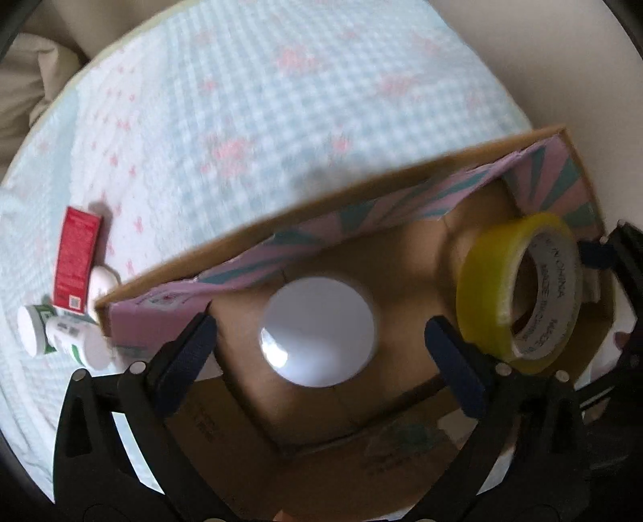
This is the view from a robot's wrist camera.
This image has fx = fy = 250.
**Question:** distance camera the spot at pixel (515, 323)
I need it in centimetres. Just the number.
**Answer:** 16.5

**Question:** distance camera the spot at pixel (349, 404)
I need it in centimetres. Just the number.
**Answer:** 17.2

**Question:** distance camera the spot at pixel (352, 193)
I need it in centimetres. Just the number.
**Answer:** 9.5

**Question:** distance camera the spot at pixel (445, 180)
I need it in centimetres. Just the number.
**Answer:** 11.0

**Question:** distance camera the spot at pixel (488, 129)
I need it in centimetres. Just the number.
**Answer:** 19.7

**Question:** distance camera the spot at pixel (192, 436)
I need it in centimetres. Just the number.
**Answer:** 9.2

